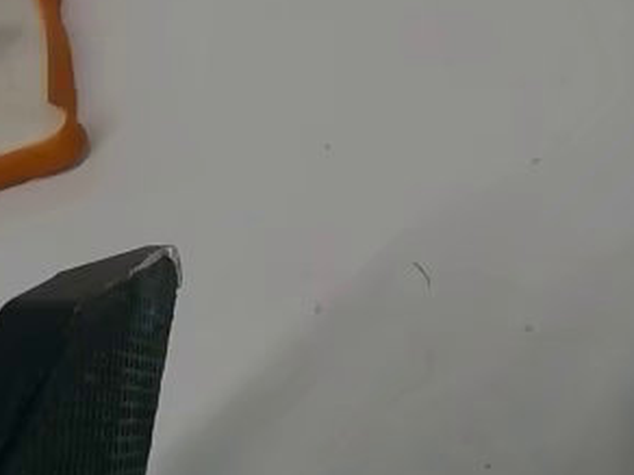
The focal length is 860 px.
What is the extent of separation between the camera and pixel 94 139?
0.21 meters

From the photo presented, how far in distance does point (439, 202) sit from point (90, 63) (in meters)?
0.10

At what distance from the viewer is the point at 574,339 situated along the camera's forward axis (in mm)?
149

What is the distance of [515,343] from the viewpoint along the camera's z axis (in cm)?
15.2

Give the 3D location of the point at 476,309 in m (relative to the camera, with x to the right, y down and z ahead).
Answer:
(0.030, 0.013, 0.157)

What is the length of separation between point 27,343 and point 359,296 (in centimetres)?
9.6

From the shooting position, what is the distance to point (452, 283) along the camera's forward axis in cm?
16.1

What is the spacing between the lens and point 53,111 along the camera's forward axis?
0.652ft

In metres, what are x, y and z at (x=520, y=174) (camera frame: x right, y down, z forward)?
(0.041, -0.013, 0.170)

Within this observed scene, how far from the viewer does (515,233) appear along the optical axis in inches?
6.43

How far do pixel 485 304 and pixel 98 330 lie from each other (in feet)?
0.30

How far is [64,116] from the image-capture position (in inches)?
7.80

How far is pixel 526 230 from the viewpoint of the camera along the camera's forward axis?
0.535 ft

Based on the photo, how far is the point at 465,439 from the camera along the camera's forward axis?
145 mm

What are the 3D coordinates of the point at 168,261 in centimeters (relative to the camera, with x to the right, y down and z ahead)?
(-1.7, 0.3, 10.3)

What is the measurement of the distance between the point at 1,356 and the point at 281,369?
0.296 ft
